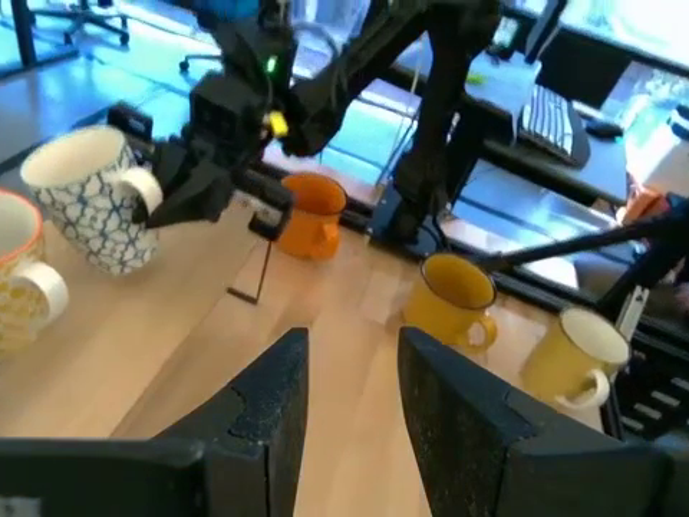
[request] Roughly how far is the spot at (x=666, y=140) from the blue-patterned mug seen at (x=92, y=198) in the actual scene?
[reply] about 135.0 inches
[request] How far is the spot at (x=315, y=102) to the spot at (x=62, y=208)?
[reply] about 10.9 inches
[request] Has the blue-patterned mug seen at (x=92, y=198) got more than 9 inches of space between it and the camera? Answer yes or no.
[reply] yes
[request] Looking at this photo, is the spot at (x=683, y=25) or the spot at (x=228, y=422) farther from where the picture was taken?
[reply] the spot at (x=683, y=25)
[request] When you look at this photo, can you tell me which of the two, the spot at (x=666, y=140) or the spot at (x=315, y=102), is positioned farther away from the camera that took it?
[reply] the spot at (x=666, y=140)
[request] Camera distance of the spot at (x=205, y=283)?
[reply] about 17.7 inches
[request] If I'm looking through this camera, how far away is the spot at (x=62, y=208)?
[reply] about 13.1 inches
